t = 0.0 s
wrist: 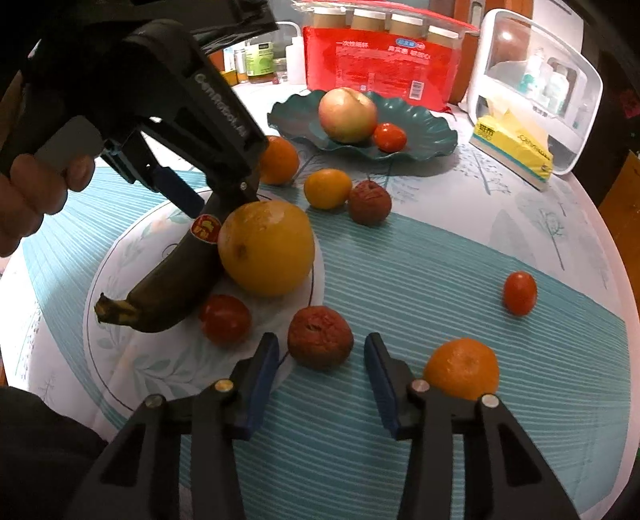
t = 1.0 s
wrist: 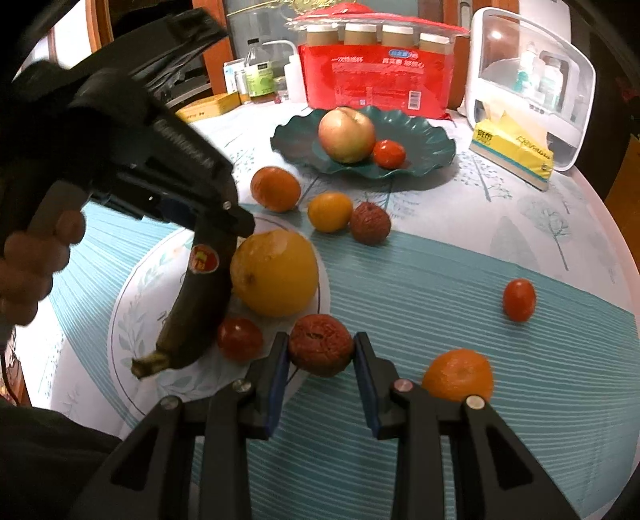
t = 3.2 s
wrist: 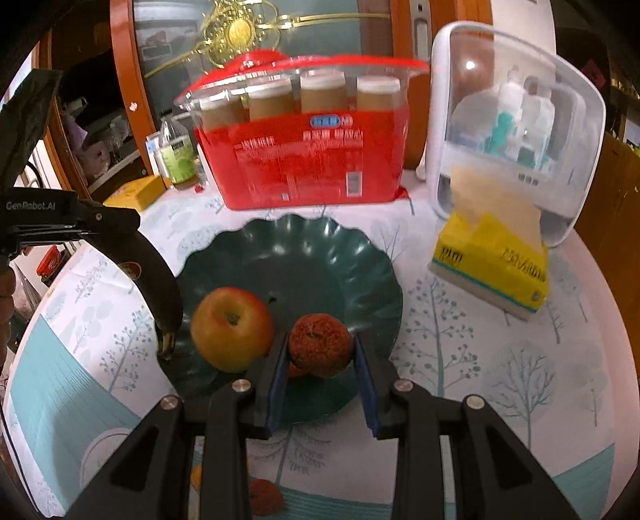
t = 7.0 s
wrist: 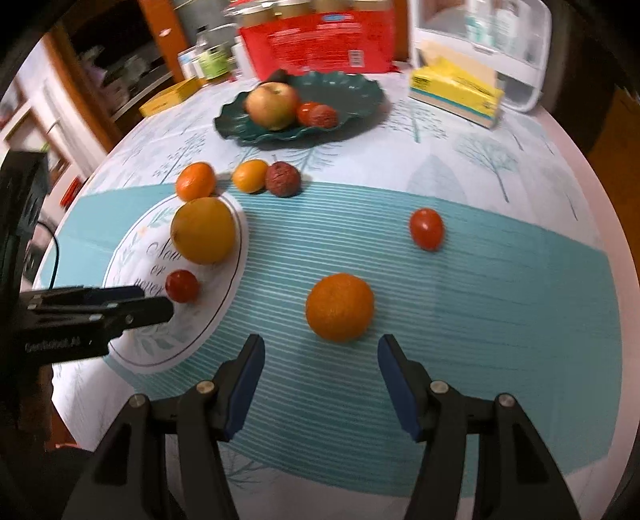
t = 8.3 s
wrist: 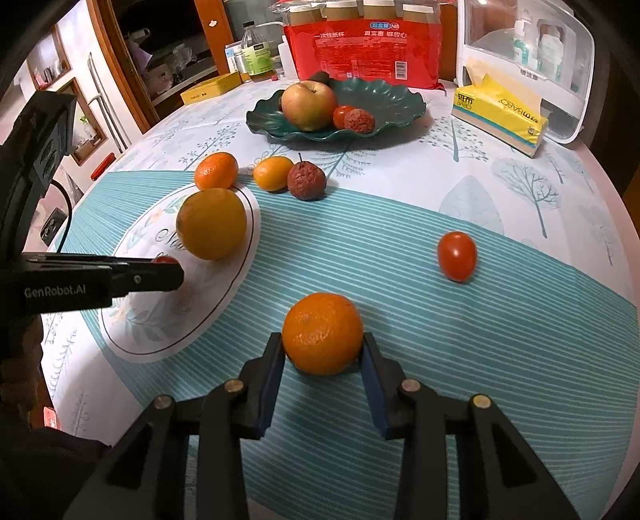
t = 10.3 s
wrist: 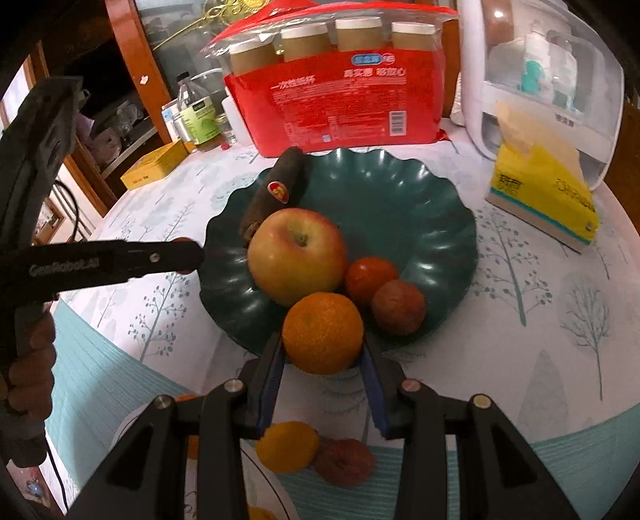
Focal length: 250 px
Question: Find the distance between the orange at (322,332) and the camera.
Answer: 10.1 centimetres

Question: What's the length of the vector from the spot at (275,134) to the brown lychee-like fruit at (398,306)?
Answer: 29.4 centimetres

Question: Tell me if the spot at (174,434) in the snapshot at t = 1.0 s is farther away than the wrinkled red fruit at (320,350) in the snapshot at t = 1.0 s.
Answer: No

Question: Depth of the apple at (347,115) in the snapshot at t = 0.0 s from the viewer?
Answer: 20.2 centimetres

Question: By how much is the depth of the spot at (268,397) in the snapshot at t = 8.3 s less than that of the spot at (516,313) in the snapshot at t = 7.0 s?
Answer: 5.6 centimetres

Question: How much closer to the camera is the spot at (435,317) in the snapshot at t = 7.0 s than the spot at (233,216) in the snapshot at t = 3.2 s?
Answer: 21.8 centimetres

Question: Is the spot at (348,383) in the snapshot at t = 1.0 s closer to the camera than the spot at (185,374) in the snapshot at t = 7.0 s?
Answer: Yes

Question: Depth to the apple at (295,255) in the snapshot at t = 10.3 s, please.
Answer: 13.8 centimetres

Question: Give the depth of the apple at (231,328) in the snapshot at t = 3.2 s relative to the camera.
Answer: 16.1 centimetres

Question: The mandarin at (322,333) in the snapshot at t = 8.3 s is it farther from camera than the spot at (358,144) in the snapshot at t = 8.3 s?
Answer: No

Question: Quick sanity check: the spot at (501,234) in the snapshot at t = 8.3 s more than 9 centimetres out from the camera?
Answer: Yes

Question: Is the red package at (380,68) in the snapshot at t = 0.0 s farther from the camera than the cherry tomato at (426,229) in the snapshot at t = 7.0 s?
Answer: Yes

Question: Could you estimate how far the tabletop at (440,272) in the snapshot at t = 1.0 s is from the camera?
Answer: 16.8 centimetres

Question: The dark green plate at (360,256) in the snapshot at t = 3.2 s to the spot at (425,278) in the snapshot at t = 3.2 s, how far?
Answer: 7.5 centimetres

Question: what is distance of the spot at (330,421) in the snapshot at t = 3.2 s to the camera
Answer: 16.2 centimetres

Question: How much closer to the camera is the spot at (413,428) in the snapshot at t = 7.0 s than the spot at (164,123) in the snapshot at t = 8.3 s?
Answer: 42.7 centimetres

